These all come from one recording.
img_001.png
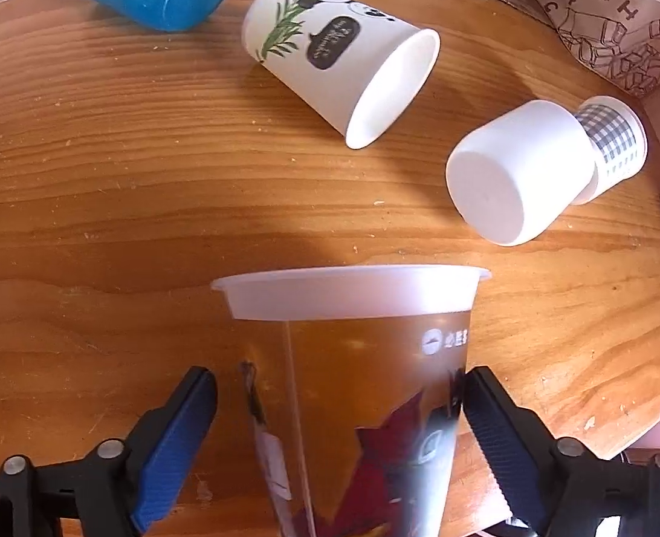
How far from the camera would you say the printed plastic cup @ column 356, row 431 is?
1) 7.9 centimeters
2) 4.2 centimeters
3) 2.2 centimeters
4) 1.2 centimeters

1

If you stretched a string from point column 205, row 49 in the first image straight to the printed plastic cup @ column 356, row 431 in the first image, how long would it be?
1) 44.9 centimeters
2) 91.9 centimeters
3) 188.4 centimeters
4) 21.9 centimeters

4

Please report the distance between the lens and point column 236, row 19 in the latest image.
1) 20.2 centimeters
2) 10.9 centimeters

1

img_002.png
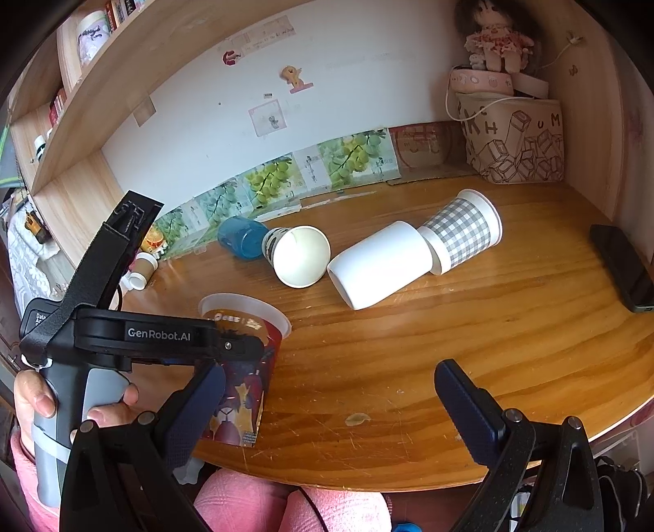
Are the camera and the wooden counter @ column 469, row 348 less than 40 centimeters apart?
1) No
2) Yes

2

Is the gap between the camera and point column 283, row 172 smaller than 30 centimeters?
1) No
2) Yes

1

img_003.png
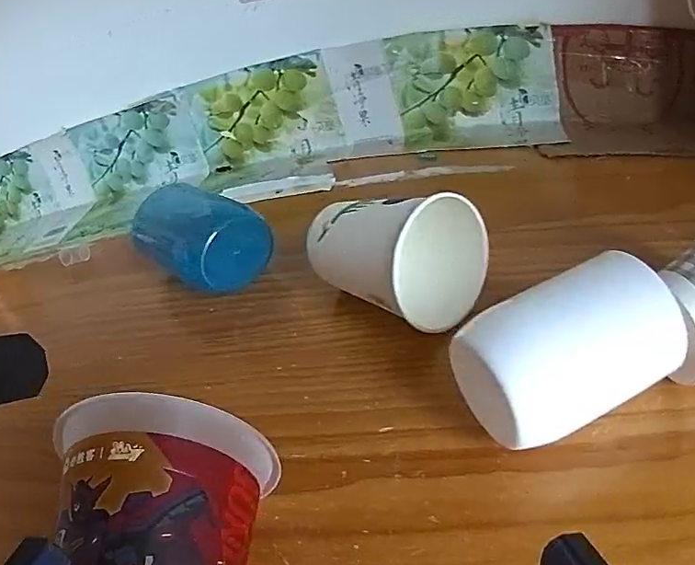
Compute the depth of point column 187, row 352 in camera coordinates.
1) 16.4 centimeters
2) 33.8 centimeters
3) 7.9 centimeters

2

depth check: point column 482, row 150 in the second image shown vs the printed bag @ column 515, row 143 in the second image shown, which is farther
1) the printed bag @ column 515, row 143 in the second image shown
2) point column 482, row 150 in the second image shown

2

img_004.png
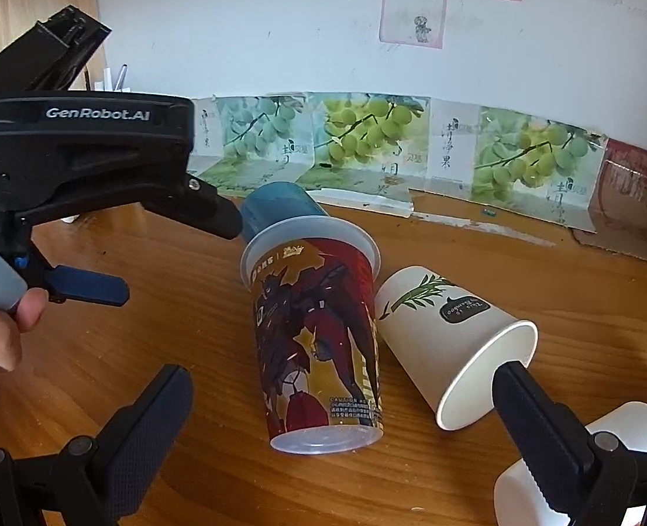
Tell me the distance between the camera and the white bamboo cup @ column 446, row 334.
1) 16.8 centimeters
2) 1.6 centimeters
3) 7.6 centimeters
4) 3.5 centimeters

1

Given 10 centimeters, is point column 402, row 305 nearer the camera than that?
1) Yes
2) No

2

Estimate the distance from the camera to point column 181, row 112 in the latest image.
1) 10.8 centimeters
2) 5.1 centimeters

1

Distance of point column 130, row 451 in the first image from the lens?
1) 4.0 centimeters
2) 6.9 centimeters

2

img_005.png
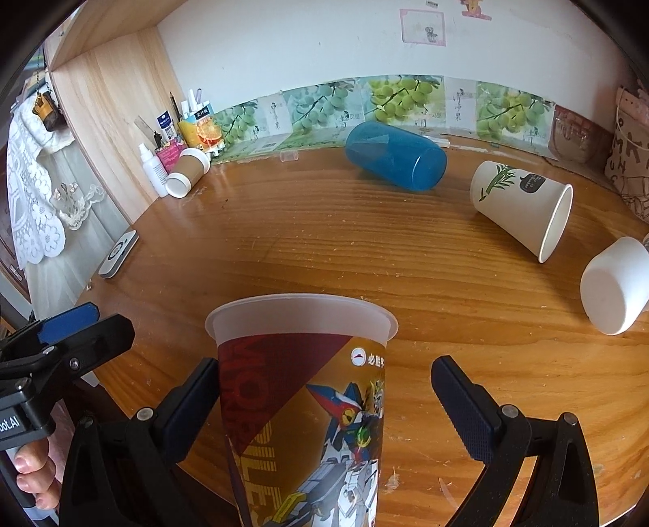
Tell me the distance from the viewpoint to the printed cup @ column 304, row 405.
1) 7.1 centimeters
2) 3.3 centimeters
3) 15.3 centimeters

1

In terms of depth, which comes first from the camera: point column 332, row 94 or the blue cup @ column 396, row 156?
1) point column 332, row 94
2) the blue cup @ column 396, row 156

2

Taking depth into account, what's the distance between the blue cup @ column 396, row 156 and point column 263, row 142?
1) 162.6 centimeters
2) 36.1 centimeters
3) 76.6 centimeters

2

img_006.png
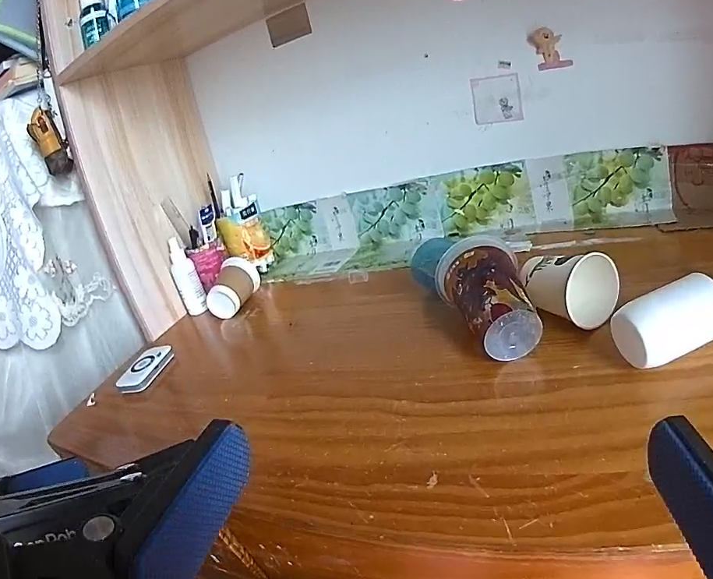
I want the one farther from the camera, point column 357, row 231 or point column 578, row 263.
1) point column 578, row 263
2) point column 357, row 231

2

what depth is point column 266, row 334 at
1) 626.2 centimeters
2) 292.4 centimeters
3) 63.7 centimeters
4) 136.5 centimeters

3

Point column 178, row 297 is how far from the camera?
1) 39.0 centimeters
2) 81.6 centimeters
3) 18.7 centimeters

2

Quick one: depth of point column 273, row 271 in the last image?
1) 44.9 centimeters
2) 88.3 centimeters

2

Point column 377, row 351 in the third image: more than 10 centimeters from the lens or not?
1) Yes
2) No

1

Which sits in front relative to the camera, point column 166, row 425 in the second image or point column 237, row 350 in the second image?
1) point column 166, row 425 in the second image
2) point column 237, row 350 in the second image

1

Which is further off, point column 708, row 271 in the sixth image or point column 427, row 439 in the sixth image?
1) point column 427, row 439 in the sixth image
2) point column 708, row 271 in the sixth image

2

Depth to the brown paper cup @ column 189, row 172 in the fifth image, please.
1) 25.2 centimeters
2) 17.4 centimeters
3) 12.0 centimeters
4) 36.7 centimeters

4

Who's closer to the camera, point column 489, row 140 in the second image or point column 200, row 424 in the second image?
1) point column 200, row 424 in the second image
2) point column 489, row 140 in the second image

1

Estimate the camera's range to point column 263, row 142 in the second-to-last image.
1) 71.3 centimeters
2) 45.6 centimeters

2

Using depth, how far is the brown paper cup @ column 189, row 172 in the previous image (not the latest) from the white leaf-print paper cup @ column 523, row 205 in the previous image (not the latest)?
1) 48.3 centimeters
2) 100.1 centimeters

1

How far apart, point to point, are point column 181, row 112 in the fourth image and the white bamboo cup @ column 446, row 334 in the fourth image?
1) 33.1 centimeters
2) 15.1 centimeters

2

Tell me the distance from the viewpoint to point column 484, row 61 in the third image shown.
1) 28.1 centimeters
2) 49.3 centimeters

2

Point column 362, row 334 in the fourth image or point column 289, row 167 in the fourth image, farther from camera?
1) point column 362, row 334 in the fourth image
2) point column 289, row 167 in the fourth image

2

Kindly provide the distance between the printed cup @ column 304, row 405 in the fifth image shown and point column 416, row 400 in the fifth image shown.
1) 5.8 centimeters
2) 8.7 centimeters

2

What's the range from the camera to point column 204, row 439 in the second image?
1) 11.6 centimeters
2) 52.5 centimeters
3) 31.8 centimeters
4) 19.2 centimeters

4

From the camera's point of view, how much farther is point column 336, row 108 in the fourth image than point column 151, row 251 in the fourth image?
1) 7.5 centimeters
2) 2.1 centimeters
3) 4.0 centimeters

1

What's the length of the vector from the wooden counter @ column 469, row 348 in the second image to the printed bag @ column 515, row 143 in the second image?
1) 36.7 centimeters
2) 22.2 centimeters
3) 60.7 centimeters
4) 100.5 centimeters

1

